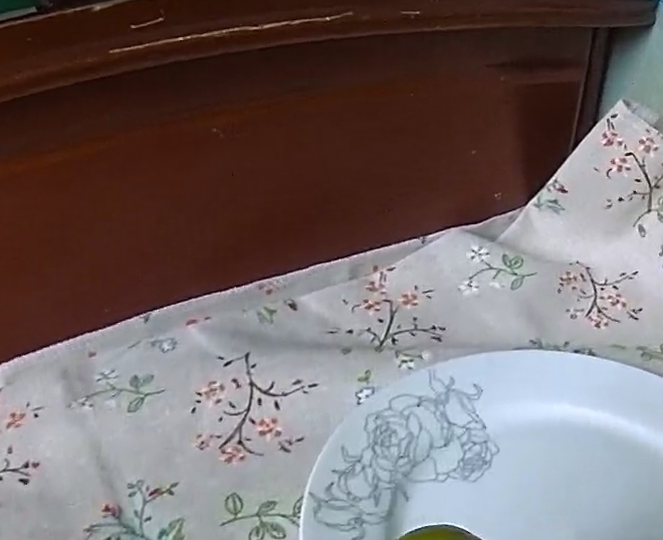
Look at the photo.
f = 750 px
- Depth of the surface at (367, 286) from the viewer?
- Roughly 39.2 centimetres.
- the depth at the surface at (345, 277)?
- Roughly 39.2 centimetres.
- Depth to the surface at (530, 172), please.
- Roughly 41.8 centimetres.
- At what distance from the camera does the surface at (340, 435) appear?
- Roughly 28.5 centimetres.
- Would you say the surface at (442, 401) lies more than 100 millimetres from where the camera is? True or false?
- True.
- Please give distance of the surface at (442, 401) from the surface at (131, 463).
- Roughly 13.1 centimetres.
